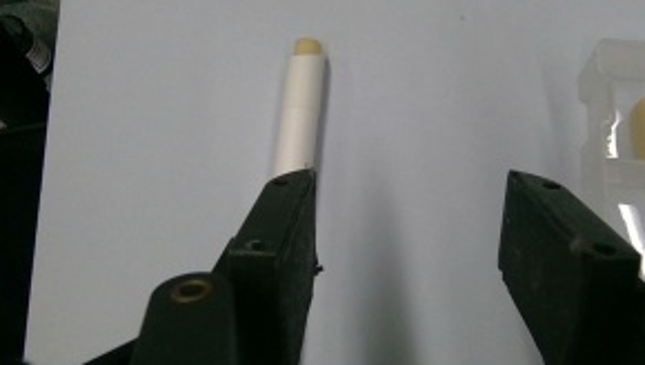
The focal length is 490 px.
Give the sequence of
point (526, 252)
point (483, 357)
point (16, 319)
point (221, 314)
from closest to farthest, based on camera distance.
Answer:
point (221, 314)
point (526, 252)
point (483, 357)
point (16, 319)

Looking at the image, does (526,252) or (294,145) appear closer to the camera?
(526,252)

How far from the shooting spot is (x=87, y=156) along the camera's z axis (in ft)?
0.595

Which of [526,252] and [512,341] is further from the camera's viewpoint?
[512,341]

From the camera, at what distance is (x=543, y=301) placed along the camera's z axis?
80mm

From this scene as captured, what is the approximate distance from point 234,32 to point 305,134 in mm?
59

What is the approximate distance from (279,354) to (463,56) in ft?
0.444

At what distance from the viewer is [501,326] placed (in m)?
0.143

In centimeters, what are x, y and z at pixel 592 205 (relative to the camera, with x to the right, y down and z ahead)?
(8.7, 0.8, 14.9)

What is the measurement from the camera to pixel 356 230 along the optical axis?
159mm

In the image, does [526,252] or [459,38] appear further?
[459,38]

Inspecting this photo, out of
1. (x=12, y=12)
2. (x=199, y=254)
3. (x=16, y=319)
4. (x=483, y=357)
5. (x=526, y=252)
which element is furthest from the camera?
(x=12, y=12)

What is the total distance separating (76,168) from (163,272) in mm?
53

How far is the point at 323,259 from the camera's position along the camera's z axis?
15.7 cm

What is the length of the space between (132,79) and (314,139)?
0.079m

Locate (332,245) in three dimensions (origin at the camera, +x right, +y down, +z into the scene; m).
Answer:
(0.004, 0.021, 0.158)

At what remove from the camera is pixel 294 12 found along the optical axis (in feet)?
0.624

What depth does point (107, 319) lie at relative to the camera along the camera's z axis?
16.1 cm

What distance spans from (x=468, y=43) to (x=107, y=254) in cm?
14.7

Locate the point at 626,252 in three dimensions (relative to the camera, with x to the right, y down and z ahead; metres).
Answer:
(0.043, 0.010, 0.066)

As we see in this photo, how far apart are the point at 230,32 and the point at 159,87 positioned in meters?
0.035

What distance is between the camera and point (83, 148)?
0.183 m

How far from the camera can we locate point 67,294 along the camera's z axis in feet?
0.543
